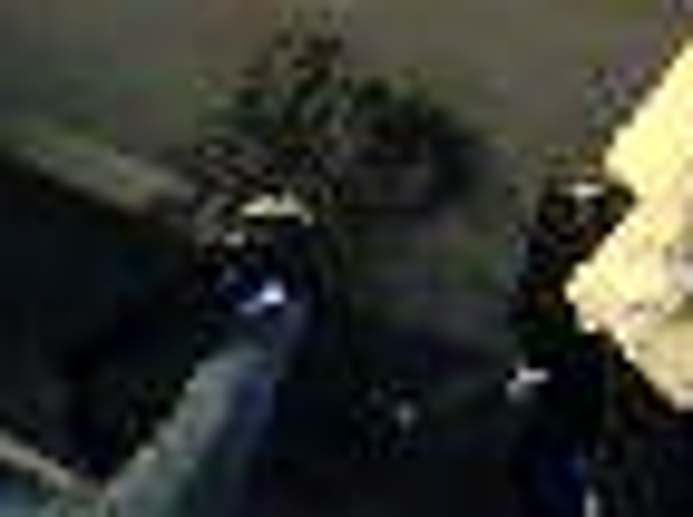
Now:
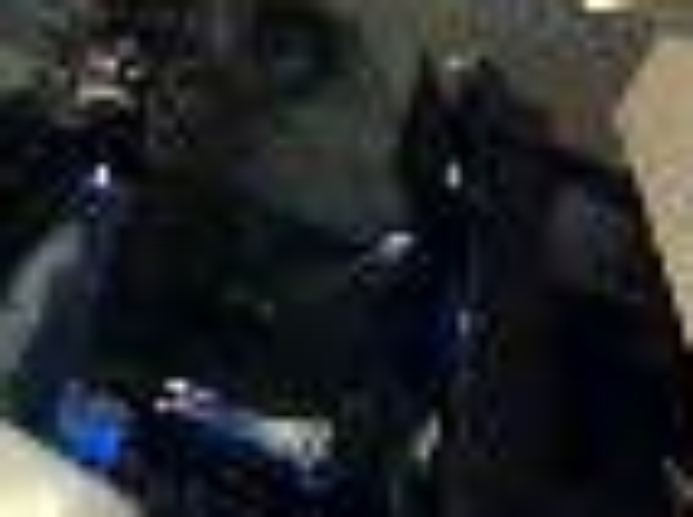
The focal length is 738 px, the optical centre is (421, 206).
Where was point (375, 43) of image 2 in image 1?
[506, 164]
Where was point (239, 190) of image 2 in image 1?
[366, 313]
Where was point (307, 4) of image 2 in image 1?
[434, 123]
